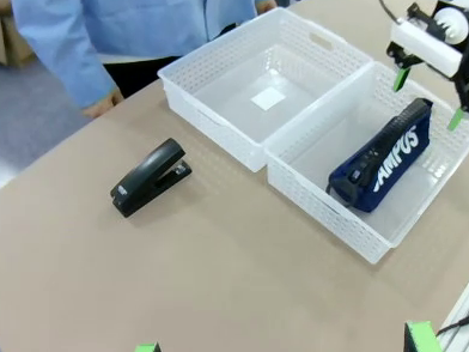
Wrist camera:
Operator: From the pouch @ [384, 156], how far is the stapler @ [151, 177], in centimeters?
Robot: Around 31.1 cm, point to point.
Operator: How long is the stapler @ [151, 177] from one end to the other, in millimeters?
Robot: close to 119 mm
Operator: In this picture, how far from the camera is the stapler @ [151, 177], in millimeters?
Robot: Roughly 561 mm from the viewpoint.
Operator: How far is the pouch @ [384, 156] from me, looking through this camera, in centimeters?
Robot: Roughly 55.7 cm.
